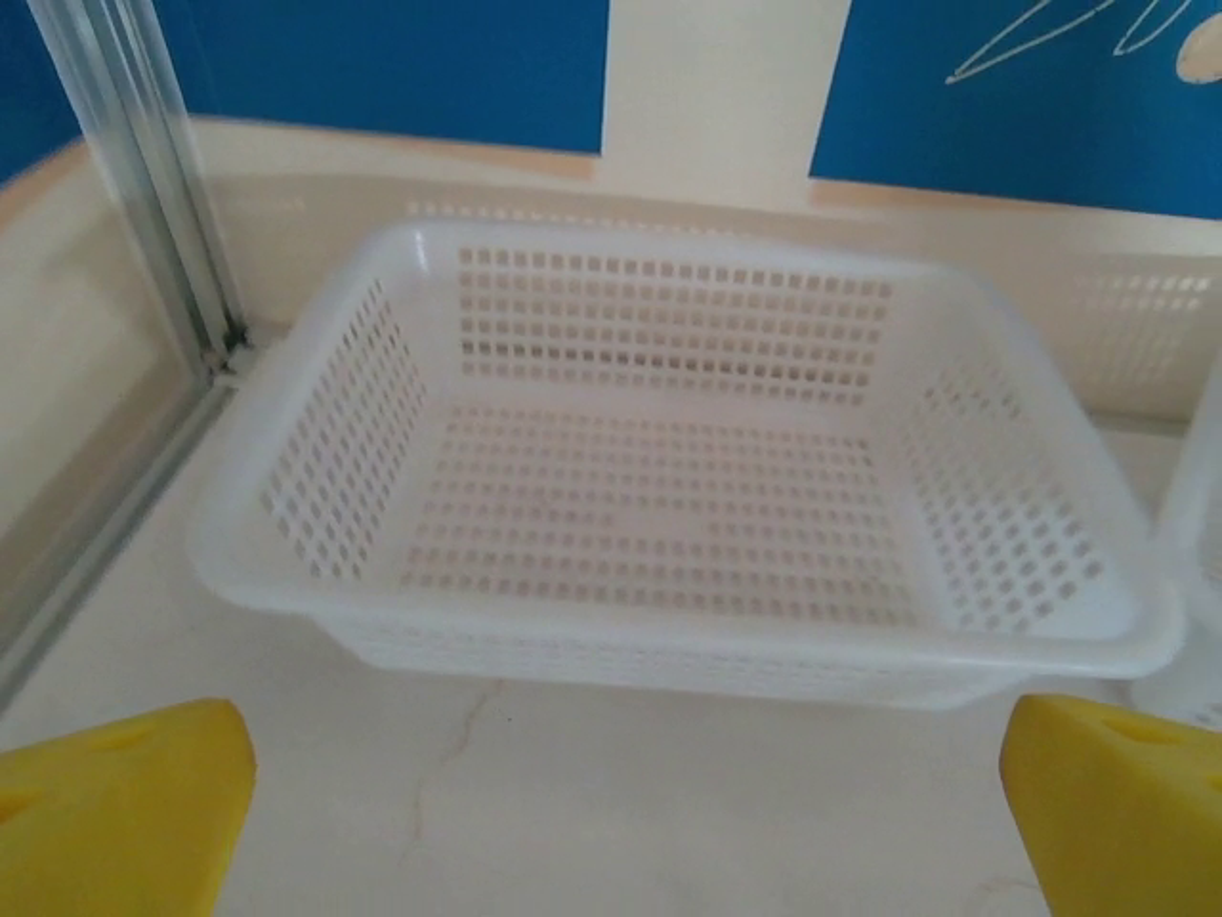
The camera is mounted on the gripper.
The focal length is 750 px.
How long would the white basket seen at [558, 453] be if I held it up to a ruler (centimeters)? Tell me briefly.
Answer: Best guess, 35.7 centimetres.
